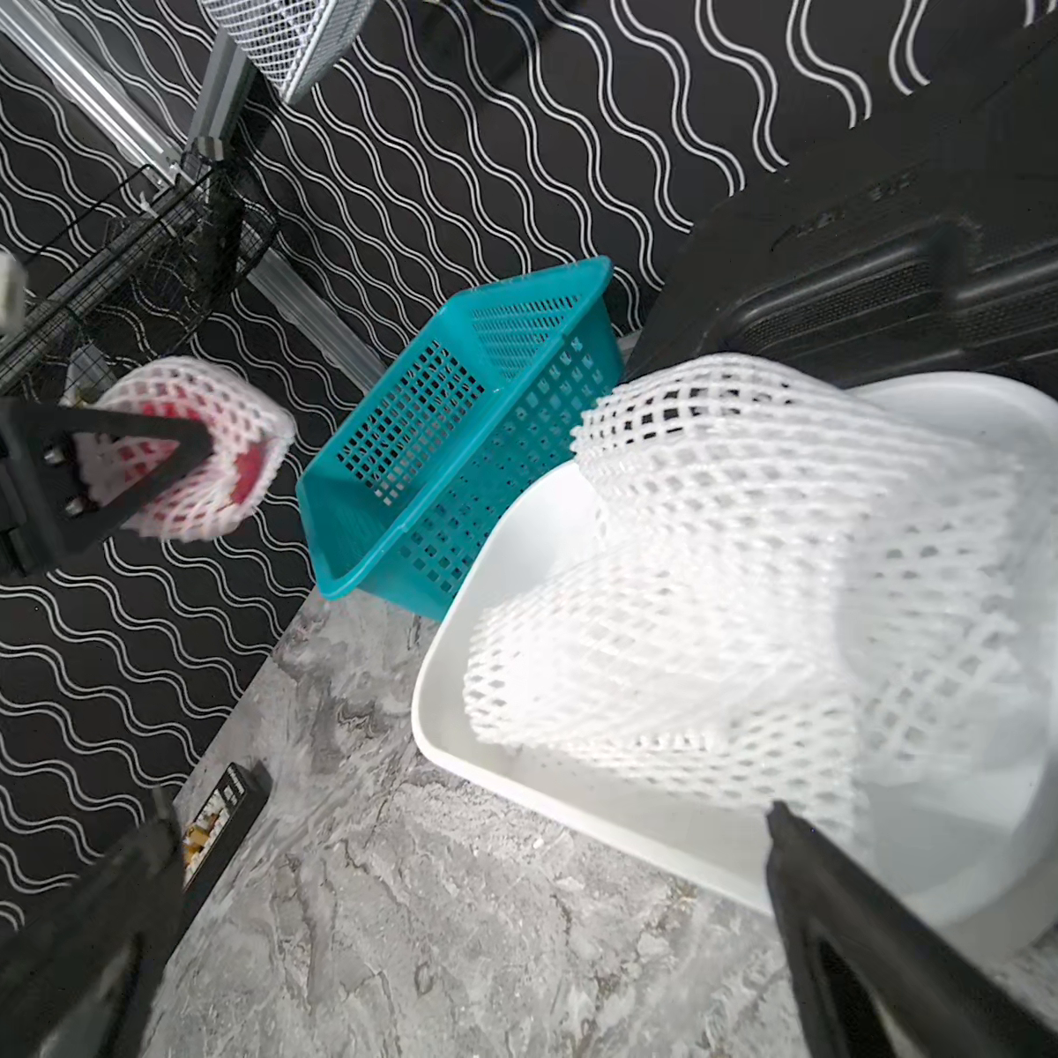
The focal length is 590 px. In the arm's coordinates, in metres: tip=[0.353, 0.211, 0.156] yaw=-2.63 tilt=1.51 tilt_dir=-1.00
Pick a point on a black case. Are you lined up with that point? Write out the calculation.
Black case: at (1026, 229)
Spot straight below the gripper: below the image
Gap right in the image: about 0.180 m
Gap up in the image: about 0.164 m
Image right, in the arm's axes = (cos(yaw), sin(yaw)) = (cos(-2.63), sin(-2.63)) = (-0.872, -0.490)
Image up, in the arm's axes = (-sin(yaw), cos(yaw)) = (0.490, -0.872)
Move = gap right * image right + gap up * image up = 0.180 * (-0.872, -0.490) + 0.164 * (0.490, -0.872) = (-0.077, -0.231) m
New position = tip + move = (0.353, 0.211) + (-0.077, -0.231) = (0.276, -0.020) m
Length of the move = sqrt((-0.077)^2 + (-0.231)^2) = 0.243 m
Lined up (within 0.02 m)? 0.243 >= 0.02, so no
